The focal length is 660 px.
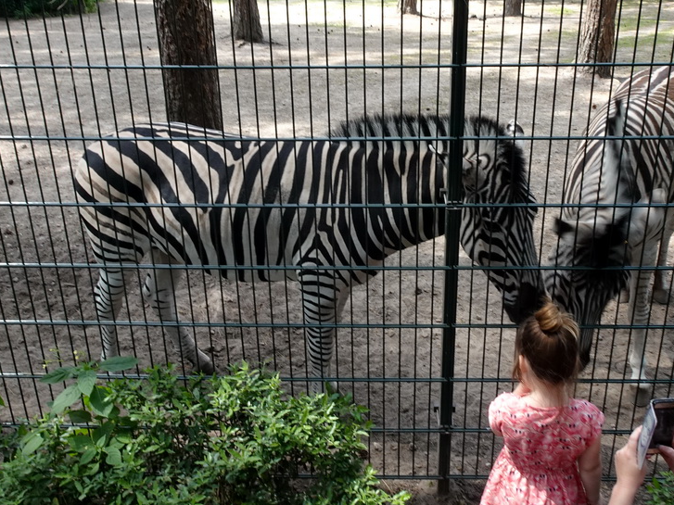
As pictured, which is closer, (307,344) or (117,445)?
(117,445)

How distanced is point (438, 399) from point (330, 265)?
1.20 m

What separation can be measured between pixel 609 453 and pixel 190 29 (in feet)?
14.2

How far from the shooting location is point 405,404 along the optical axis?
4198 millimetres

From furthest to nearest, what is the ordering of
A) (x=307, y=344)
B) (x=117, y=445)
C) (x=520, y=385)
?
(x=307, y=344)
(x=117, y=445)
(x=520, y=385)

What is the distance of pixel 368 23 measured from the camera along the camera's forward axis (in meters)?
16.4

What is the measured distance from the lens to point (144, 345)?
491 cm

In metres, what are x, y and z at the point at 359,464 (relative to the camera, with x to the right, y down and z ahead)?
(0.10, 0.93, 2.96)

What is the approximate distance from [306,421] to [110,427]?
2.78 feet

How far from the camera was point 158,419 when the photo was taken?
9.63 feet

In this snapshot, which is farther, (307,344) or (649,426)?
(307,344)

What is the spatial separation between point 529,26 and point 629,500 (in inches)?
651

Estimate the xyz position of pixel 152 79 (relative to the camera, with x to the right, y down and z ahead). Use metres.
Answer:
(-3.32, -3.14, 12.10)

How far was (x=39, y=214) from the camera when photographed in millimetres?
6849

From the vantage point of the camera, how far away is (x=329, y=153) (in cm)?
382

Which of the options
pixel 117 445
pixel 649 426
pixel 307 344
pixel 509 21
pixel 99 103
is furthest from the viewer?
pixel 509 21

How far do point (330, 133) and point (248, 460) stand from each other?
1593 mm

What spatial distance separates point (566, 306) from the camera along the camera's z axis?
11.7ft

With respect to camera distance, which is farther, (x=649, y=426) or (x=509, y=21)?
(x=509, y=21)

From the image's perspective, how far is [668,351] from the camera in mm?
4701

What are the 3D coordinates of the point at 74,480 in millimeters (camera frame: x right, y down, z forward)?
(-1074, 935, 2834)

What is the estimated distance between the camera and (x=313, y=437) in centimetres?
285

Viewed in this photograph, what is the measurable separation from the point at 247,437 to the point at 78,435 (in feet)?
2.36
